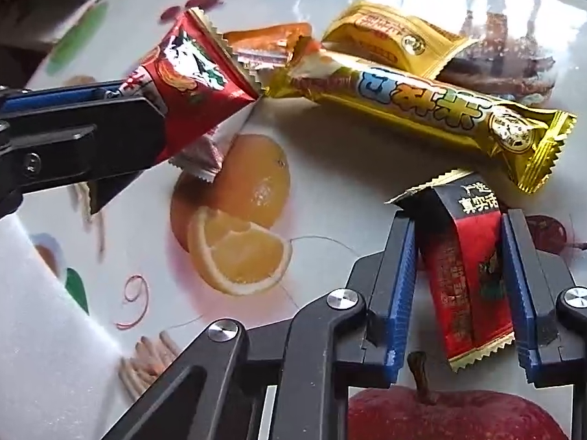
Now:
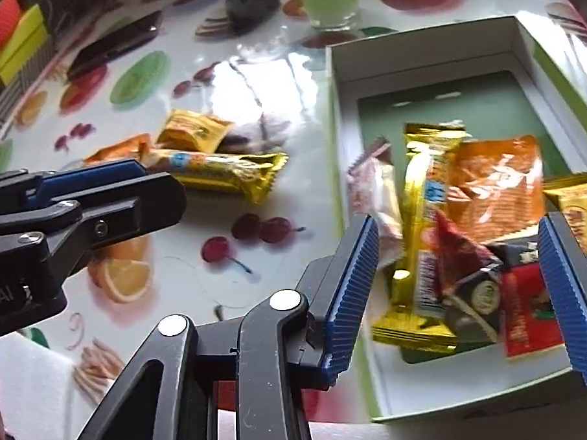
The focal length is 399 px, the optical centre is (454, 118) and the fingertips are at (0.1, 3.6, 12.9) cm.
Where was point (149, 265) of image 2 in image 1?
[284, 242]
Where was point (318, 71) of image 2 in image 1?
out of view
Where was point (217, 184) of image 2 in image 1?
[447, 138]
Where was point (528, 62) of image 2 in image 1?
out of view
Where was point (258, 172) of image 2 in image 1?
[529, 136]
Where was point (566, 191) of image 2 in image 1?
out of view
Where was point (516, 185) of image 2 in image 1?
out of view
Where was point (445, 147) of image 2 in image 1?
out of view
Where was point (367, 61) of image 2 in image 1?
out of view
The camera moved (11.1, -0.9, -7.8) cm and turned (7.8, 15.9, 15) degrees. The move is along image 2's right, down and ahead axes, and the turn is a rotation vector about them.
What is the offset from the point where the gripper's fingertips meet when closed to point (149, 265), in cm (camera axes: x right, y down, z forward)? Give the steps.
In image 1: (284, 242)
Lens distortion: too large to triangulate
Estimated depth ≈ 18.6 cm
Right of the camera ≈ -19.4 cm
Down from the camera ≈ 9.4 cm
From the fingertips = (right, down, depth) - fingertips = (-19.4, 9.4, 18.6) - (0.1, 3.6, 12.9) = (-19.5, 5.8, 5.7) cm
Is that point where the fingertips would close? no
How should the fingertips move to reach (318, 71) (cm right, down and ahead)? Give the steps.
In image 1: out of view, so can't triangulate
Estimated depth ≈ 32.2 cm
Right of the camera ≈ -11.5 cm
Down from the camera ≈ -4.0 cm
From the fingertips = (right, down, depth) - fingertips = (-11.5, -4.0, 32.2) - (0.1, 3.6, 12.9) = (-11.6, -7.6, 19.3) cm
Is that point where the fingertips would close? no
